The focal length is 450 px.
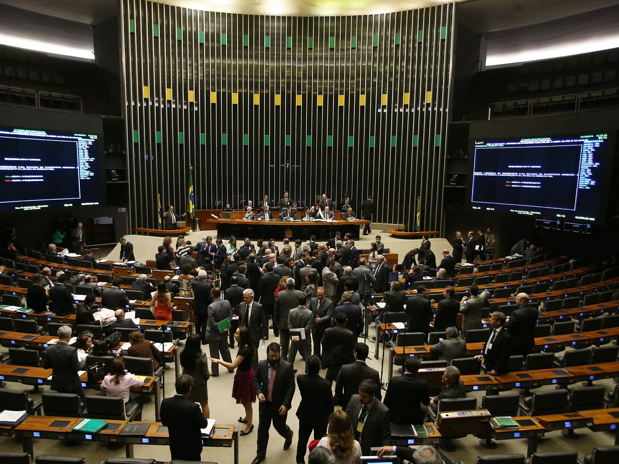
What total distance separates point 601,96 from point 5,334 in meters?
16.1

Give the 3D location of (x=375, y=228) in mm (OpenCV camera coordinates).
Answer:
(2679, -143, 18365)

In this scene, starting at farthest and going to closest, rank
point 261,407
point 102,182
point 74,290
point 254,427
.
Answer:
point 102,182, point 74,290, point 254,427, point 261,407

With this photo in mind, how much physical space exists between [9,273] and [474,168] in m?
13.7

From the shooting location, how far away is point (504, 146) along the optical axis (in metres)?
14.1

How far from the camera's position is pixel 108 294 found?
23.6 ft

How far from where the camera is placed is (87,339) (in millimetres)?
5531

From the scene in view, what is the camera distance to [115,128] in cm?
1604

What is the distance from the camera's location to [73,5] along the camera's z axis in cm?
1526

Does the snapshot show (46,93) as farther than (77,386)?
Yes

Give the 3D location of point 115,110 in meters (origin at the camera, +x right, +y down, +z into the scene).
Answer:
(-7.42, -4.67, 17.05)

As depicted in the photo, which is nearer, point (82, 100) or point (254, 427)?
point (254, 427)

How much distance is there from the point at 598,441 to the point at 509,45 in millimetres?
17629

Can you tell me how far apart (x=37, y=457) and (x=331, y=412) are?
8.12 ft

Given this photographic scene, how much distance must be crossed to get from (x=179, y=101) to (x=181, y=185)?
10.8ft

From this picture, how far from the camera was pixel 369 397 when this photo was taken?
146 inches

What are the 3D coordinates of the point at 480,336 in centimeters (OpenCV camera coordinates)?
(256, 157, 679)

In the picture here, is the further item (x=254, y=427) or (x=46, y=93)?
(x=46, y=93)

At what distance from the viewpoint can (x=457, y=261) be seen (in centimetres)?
1341

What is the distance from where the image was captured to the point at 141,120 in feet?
54.7

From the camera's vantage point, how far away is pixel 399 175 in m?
18.2

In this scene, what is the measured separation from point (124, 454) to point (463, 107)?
55.4 feet

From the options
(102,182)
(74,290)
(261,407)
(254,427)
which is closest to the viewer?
(261,407)
